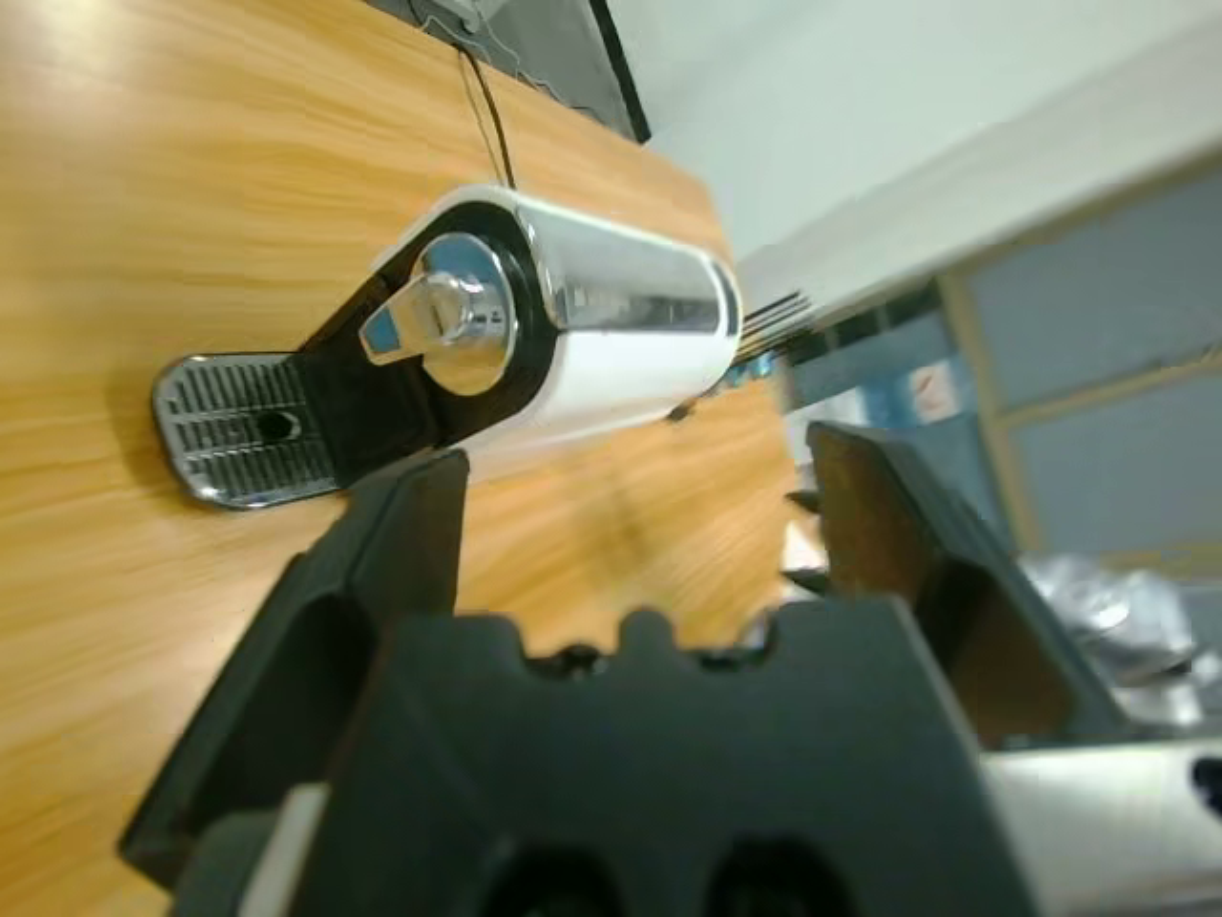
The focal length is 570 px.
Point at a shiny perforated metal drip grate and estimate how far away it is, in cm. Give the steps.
Location: (239, 430)
Endpoints: (220, 357), (262, 505)
Span in pixels = sqrt((262 - 220)^2 + (505 - 357)^2) = 154 px
Real span: about 8.0 cm
Distance from the camera = focal length * real span / span in pixels = 570 * 8.0 / 154 = 29.6 cm
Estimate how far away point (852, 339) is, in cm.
231.8
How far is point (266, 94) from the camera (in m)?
0.38
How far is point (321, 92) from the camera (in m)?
0.41
